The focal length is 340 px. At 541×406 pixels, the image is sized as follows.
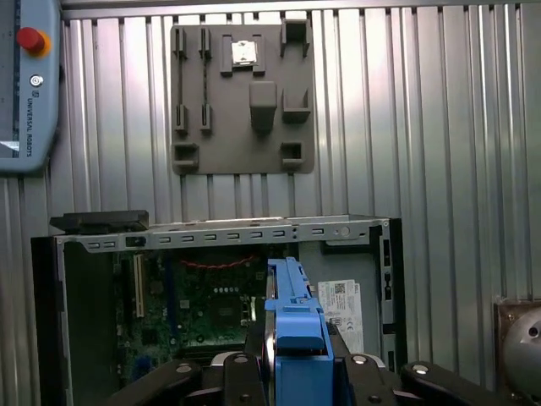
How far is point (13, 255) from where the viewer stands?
1.602 ft

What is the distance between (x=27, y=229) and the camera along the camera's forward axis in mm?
489

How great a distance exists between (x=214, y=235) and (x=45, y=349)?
0.197m

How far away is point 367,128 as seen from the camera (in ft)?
1.647

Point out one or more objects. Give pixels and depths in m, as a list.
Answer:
- grey fixture plate (228, 128): 0.487 m
- robot teach pendant (30, 102): 0.452 m

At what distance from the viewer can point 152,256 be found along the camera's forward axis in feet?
1.554

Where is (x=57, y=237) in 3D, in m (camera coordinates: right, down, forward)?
(-0.209, 0.029, 0.325)

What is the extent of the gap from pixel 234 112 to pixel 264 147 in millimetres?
67

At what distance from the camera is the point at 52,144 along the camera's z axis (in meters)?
0.486

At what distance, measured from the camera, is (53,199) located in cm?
48.9

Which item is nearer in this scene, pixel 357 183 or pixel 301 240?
pixel 301 240

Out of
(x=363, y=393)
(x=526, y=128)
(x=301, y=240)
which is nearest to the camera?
(x=363, y=393)

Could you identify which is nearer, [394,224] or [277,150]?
[394,224]

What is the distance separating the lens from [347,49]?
0.498 meters

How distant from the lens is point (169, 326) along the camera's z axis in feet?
1.562

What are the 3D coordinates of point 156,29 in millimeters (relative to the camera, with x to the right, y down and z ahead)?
(-169, -264, 491)

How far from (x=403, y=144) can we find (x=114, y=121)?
0.432 meters

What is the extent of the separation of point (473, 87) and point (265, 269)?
1.367ft
